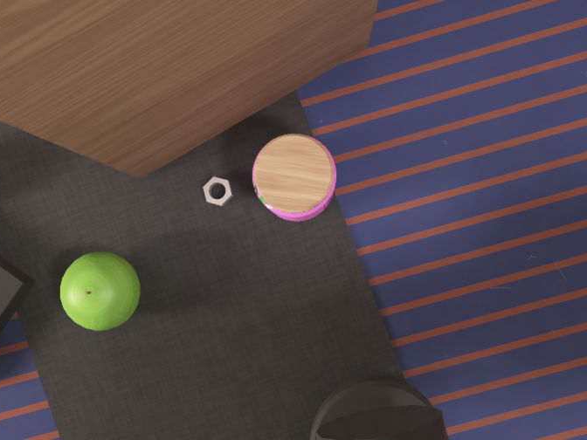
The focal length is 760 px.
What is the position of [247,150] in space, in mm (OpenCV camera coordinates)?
(-46, -70, 765)

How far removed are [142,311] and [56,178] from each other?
0.16 m

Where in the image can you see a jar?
(294, 176)

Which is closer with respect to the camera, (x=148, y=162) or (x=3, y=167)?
(x=148, y=162)

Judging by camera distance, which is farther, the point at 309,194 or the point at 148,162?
the point at 148,162

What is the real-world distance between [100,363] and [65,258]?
11.2cm

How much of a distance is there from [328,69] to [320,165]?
0.15 m

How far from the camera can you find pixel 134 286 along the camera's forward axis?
0.72 m

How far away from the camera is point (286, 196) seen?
65.2 cm

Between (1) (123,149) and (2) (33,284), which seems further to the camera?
(2) (33,284)

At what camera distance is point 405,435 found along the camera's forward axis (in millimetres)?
553

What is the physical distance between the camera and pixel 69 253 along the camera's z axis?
30.19 inches

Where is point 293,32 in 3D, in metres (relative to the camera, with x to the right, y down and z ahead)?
(0.000, -0.142, 0.579)

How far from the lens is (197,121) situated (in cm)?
67.5

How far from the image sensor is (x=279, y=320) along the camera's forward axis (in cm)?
75.6

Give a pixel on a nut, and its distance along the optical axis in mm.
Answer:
(210, 186), 751 mm

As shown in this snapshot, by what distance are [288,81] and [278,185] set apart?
0.12 metres

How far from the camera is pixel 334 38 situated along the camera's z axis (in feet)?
2.17

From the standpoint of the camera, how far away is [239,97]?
0.67m
